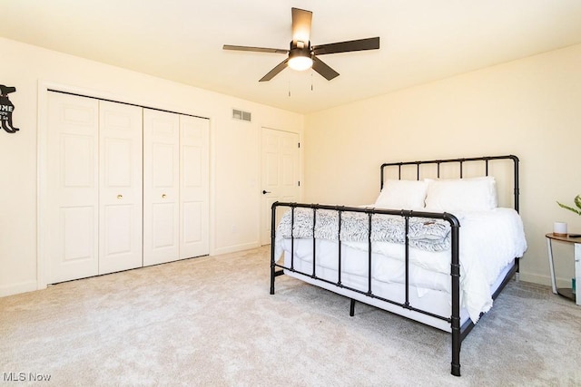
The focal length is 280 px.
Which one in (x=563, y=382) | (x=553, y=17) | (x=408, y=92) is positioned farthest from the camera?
(x=408, y=92)

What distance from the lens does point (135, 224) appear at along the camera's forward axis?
3441mm

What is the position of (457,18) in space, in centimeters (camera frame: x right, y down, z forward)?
(137, -144, 227)

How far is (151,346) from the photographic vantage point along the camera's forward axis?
1753mm

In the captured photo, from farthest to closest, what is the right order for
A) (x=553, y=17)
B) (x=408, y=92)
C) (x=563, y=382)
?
1. (x=408, y=92)
2. (x=553, y=17)
3. (x=563, y=382)

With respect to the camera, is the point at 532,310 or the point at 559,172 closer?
the point at 532,310

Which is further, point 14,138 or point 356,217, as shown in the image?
point 14,138

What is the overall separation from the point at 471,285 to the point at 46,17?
12.0ft

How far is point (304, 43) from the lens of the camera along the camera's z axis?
2068 mm

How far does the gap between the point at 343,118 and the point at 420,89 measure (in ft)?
4.20

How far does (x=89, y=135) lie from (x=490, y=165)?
4570 millimetres

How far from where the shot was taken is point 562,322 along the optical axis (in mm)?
2064

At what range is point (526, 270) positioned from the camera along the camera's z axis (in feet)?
9.85

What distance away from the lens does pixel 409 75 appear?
11.2 feet

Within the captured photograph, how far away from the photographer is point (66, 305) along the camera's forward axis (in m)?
2.36

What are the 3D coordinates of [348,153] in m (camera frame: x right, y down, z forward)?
(0.96, -0.67, 4.62)

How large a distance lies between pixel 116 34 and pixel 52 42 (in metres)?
0.70

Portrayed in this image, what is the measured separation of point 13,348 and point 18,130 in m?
2.02

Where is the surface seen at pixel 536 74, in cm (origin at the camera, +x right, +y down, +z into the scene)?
(258, -125, 290)

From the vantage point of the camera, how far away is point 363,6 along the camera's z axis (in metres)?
2.13

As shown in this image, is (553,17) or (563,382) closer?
(563,382)

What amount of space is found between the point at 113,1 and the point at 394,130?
138 inches

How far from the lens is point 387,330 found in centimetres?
196
